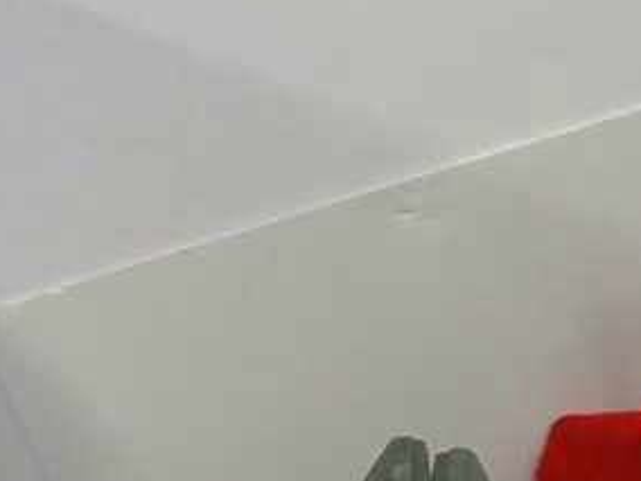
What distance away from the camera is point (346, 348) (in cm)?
70.0

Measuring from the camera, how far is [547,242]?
2.251 feet

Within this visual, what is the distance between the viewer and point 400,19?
64.8 centimetres

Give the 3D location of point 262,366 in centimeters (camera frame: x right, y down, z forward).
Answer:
(-3.9, 9.1, 70.2)

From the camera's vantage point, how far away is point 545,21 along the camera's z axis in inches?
25.62

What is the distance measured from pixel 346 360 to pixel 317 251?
83mm

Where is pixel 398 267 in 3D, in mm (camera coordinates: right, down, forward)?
(57, 20, 687)

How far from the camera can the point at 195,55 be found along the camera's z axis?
0.65 metres

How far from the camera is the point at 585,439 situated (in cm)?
65.4

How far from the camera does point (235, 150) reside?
2.181 feet

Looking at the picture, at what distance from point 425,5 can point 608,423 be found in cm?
30.1

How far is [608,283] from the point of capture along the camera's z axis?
0.69m

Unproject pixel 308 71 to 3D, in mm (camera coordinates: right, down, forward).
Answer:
(-5, -108, 654)

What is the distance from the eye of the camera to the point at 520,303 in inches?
27.39

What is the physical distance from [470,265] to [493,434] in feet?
0.44

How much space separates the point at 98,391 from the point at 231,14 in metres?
0.27
